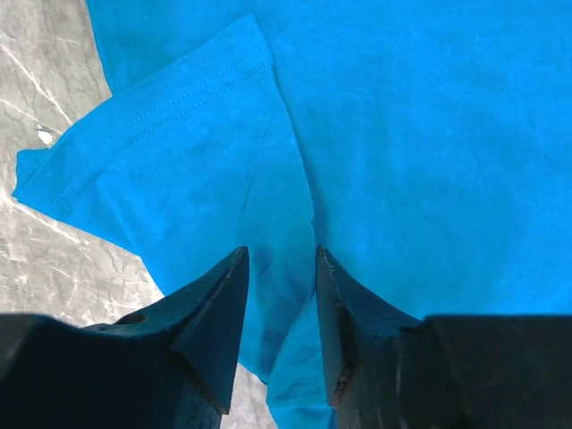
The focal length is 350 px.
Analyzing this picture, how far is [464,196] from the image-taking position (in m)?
0.152

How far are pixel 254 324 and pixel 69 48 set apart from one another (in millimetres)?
157

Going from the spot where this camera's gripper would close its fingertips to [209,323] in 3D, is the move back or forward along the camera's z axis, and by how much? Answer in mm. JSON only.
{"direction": "back", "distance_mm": 63}

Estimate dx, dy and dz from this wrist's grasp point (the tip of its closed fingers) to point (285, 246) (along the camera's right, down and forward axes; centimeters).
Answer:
(0.2, -0.2, 1.8)

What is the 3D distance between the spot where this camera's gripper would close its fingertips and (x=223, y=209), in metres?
0.038

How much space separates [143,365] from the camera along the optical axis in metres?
0.051

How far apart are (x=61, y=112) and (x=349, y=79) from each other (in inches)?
5.41

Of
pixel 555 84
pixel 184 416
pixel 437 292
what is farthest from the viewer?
pixel 437 292

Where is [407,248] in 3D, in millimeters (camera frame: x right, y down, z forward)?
(54, 16, 164)

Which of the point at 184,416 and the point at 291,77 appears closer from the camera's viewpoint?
the point at 184,416

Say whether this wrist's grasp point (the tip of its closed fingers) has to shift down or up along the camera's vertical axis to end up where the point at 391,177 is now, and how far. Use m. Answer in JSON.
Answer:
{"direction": "up", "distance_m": 0.034}

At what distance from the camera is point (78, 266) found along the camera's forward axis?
196 mm

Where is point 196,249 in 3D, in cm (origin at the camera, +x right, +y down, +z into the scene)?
(-4.7, 1.8, 17.2)

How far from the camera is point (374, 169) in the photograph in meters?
0.154

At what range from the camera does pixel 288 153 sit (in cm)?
15.6

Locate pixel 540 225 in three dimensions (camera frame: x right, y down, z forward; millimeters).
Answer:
(109, 6, 153)

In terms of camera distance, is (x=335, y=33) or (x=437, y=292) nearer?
(x=335, y=33)

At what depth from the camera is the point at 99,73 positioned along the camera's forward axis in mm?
160

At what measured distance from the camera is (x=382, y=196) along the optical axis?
0.157m

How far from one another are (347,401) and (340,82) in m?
0.120

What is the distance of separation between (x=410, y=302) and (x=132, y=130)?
15.4 centimetres

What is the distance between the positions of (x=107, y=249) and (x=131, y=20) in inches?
4.53

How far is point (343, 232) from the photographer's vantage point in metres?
0.165

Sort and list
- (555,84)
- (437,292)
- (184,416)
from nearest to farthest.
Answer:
1. (184,416)
2. (555,84)
3. (437,292)

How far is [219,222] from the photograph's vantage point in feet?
0.552

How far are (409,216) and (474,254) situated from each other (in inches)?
1.38
